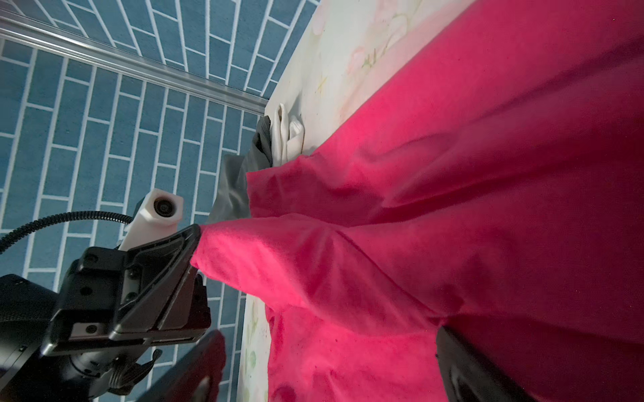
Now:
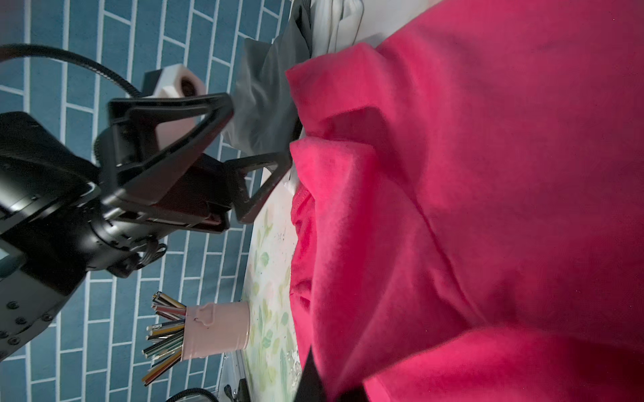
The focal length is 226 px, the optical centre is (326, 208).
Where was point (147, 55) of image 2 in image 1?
[143, 180]
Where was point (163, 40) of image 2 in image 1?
[157, 166]
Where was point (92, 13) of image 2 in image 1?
[99, 158]
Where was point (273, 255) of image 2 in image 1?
[259, 354]
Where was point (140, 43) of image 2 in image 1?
[139, 172]
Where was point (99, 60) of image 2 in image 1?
[102, 192]
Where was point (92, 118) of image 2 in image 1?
[89, 242]
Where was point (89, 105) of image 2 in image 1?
[88, 231]
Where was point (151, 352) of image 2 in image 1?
out of view
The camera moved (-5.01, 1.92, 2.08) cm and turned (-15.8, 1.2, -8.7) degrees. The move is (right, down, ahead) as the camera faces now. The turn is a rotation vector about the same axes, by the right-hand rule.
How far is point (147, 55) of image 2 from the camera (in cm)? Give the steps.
Match in image 1: (143, 180)
Lens distortion: small, but non-square pixels can throw off triangulation
Estimated depth ≈ 41.4 cm
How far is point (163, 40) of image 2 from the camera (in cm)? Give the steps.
Match in image 1: (157, 166)
Lens distortion: small, but non-square pixels can throw off triangulation
Estimated depth ≈ 41.8 cm
